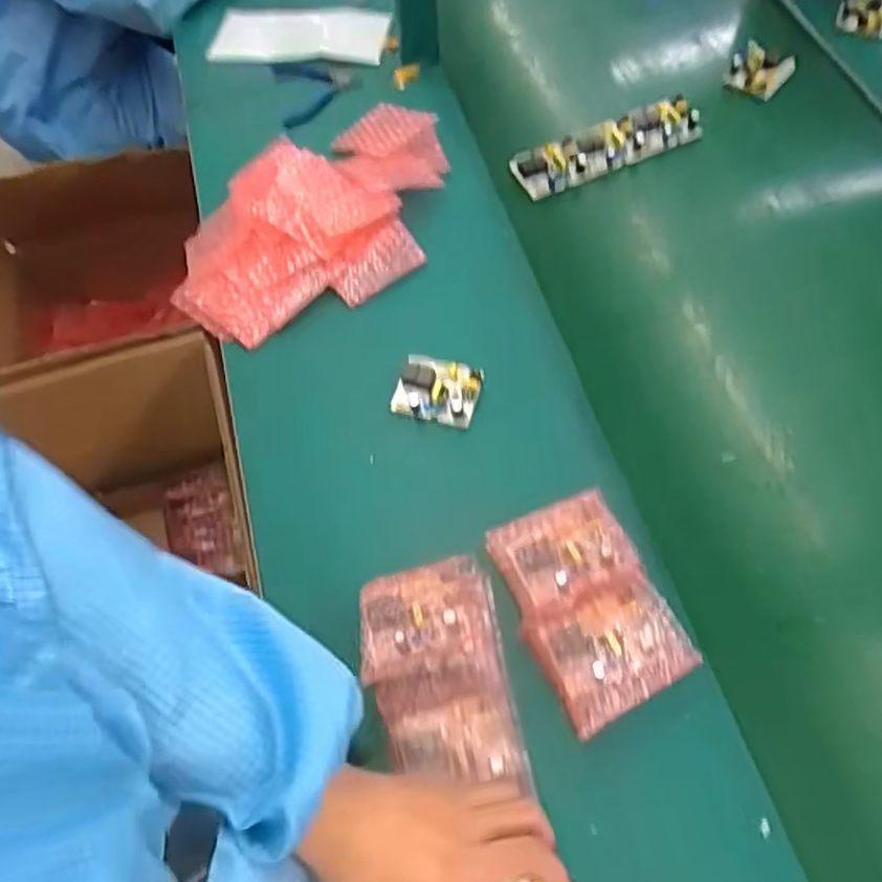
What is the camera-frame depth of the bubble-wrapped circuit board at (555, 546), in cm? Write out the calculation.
Edge pixels: (504, 579), (623, 528)
Physical size across the view ≈ 10.7 cm
Size in pixels = √((623 - 504)² + (579 - 528)²) = 129 px
Focal length ≈ 700 px
Depth = focal length · physical size / size in pixels = 700 · 10.7 / 129 = 58.1 cm
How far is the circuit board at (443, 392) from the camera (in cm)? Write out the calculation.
Edge pixels: (396, 381), (479, 400)
Physical size across the view ≈ 8.5 cm
Size in pixels = √((479 - 396)² + (400 - 381)²) = 85 px
Depth = focal length · physical size / size in pixels = 700 · 8.5 / 85 = 70.0 cm
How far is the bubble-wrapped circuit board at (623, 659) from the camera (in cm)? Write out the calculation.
Edge pixels: (550, 683), (675, 615)
Physical size across the view ≈ 11.1 cm
Size in pixels = √((675 - 550)² + (683 - 615)²) = 142 px
Depth = focal length · physical size / size in pixels = 700 · 11.1 / 142 = 54.7 cm
